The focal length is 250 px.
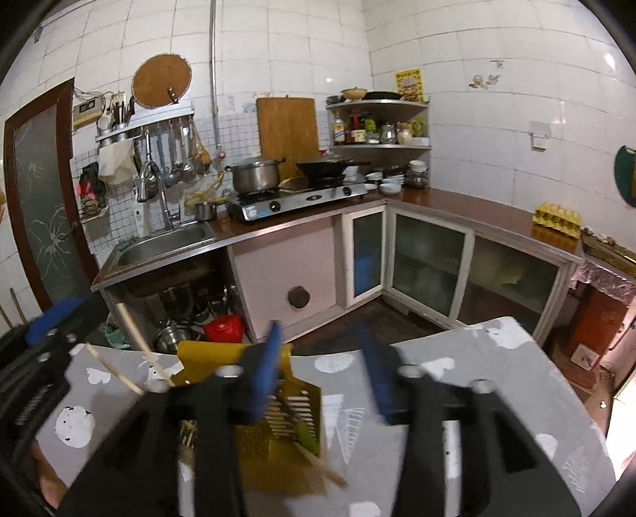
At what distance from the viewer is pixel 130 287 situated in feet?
2.69

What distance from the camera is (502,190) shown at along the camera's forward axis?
1185 mm

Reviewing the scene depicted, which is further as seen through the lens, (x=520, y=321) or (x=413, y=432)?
(x=520, y=321)

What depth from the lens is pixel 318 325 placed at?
1387 mm

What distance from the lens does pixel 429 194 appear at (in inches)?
56.13

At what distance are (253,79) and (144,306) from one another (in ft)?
5.10

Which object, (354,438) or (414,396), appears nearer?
(414,396)

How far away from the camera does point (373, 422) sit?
0.25 meters

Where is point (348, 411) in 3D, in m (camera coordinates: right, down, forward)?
(0.038, 0.194, 0.272)

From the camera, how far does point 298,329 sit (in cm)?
134.0

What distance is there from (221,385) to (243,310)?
1088 mm

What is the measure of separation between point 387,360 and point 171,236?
1.24 metres

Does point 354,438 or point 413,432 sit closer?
point 413,432

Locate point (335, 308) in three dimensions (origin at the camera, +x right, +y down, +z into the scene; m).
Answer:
(0.101, 0.291, 1.486)

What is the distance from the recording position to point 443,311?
1.25m

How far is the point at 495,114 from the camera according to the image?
1.02 metres

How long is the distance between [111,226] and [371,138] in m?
1.78

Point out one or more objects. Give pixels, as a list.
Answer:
- green-handled fork (305,432)
- egg carton (556,216)
- chopstick (318,463)
